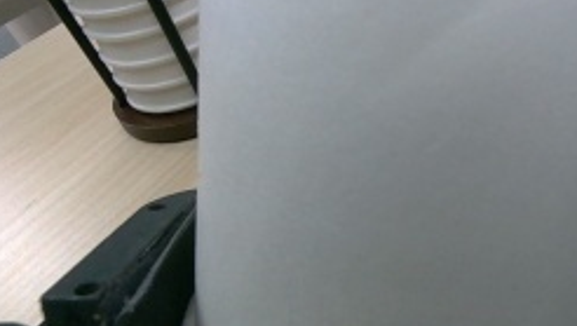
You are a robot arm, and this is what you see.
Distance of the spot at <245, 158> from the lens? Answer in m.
Approximately 0.062 meters.
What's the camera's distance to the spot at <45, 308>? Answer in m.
Approximately 0.068 meters.
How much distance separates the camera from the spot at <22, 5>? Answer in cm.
Approximately 159.3 centimeters.
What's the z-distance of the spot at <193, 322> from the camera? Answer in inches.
Approximately 3.3 inches.
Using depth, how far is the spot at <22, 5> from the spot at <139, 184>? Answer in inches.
Approximately 60.5 inches.
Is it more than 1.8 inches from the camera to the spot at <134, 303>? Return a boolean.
True
